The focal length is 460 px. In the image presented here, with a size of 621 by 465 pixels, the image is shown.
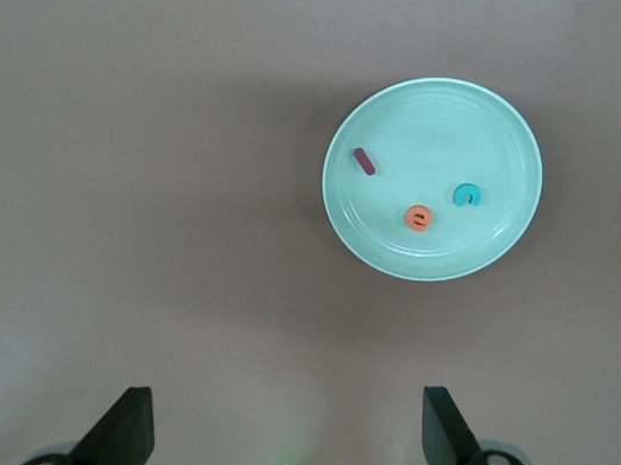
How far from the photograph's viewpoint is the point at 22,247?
0.56 meters

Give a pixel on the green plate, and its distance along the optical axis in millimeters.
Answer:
(490, 137), 409 millimeters

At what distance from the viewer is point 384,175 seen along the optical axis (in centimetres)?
44.2

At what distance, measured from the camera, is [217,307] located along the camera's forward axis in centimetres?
54.9

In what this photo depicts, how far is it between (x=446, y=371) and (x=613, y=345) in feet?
0.59

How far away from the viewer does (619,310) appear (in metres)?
0.47

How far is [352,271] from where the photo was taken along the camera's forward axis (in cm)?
49.8

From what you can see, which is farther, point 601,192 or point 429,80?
point 601,192

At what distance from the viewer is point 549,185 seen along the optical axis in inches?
16.68

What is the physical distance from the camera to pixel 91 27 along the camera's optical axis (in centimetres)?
43.0

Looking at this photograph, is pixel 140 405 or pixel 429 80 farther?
pixel 429 80

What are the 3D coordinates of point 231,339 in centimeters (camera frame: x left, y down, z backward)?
(9.7, 13.2, -56.7)

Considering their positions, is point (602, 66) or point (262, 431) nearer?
point (602, 66)

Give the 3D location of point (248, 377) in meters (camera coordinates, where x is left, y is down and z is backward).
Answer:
(0.080, 0.186, -0.590)

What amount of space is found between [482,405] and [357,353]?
16.5cm

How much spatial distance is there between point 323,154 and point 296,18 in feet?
0.41

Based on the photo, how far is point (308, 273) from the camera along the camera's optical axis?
509mm

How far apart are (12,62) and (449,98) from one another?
43.0 centimetres
